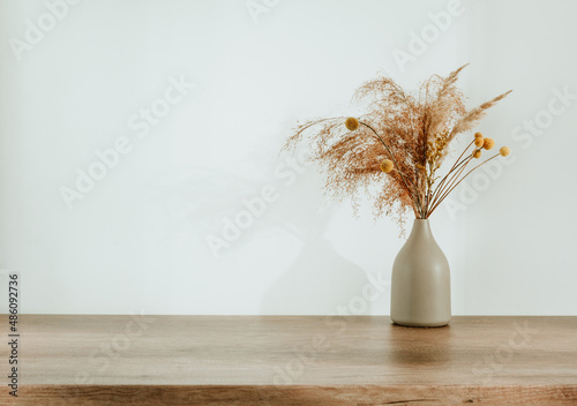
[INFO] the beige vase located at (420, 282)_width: 0.11 m
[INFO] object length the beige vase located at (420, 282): 0.20 m
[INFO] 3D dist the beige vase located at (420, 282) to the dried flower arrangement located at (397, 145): 0.25 m
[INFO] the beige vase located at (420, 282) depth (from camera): 1.72 m
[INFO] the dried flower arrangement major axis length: 0.43 m
